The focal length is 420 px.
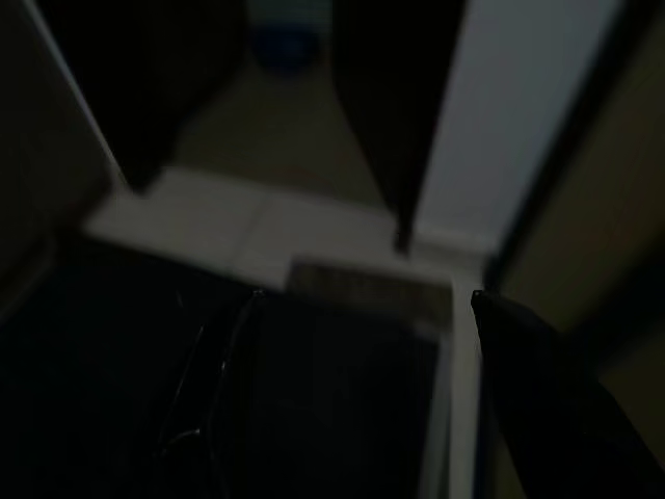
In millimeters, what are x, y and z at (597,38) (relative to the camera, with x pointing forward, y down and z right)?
(620, -296, 399)

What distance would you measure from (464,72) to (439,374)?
0.600 m

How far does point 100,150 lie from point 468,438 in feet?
3.658

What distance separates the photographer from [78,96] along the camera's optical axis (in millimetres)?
984

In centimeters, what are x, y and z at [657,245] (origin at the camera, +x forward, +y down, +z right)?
(44.7, 0.9, 35.3)

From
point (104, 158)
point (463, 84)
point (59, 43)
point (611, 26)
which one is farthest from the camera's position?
point (104, 158)

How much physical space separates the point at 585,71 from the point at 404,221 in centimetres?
49.3

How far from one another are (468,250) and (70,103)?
100.3cm

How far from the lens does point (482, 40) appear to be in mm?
670

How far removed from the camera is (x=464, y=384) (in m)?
0.878

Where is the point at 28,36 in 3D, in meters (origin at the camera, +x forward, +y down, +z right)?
(0.850, -0.407, -0.614)

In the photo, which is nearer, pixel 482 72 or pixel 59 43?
pixel 482 72

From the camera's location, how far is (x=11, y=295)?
95.3 cm

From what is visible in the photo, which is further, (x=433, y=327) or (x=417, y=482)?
(x=433, y=327)

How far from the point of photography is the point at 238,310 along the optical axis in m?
0.094

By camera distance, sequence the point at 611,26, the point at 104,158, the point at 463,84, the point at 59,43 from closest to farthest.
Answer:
the point at 611,26 → the point at 463,84 → the point at 59,43 → the point at 104,158

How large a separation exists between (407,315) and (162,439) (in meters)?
0.947

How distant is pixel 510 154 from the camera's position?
0.805 meters

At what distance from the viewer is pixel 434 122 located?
2.634ft

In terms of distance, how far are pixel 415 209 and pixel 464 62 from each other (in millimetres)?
353

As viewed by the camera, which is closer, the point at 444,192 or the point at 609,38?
the point at 609,38

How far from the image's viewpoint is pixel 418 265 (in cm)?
108.2

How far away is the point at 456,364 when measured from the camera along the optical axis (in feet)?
2.960
